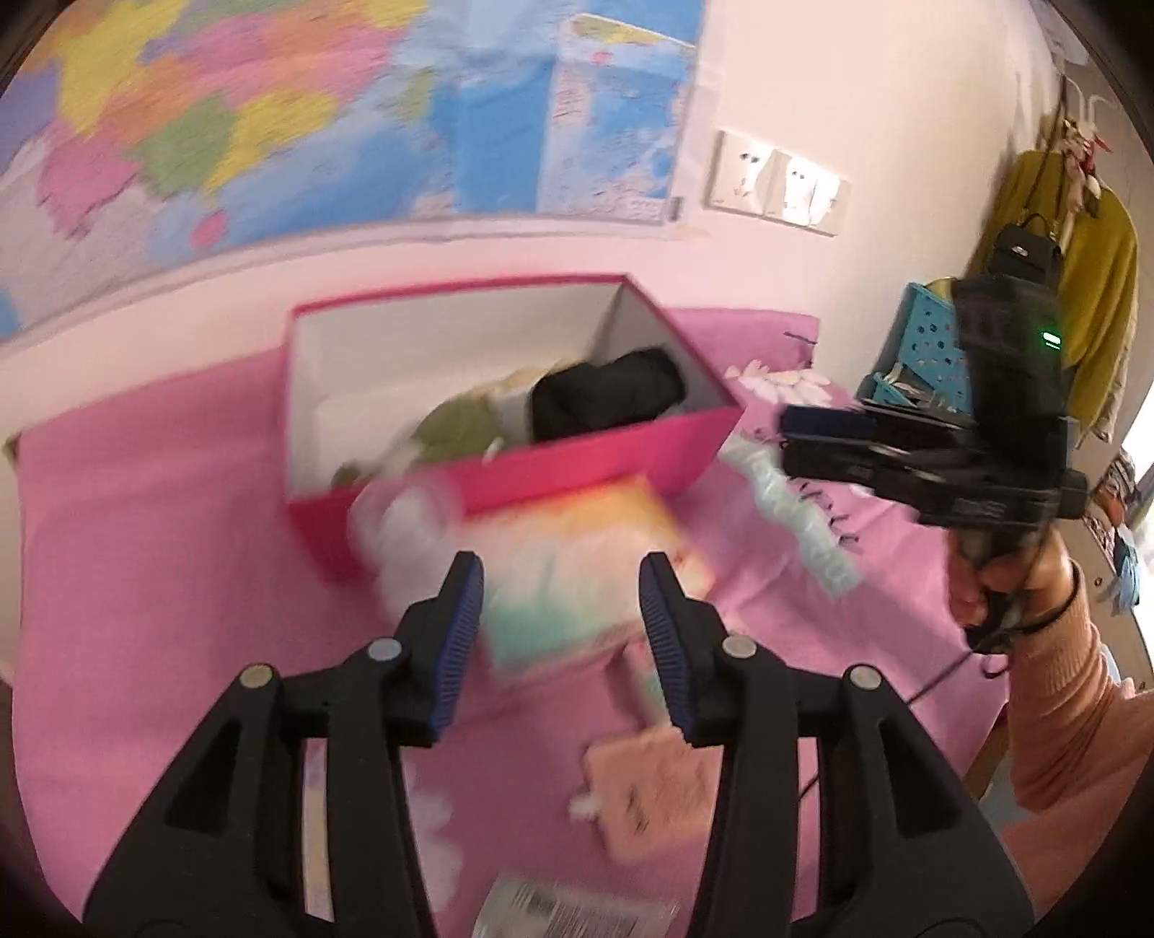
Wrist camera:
The pink box at 370,363 stays where it is. Does the black cloth at 635,389 need to be moved left or right to reach it?
left
Does the black cloth at 635,389 span more than 2 centimetres in width? Answer yes or no.
yes
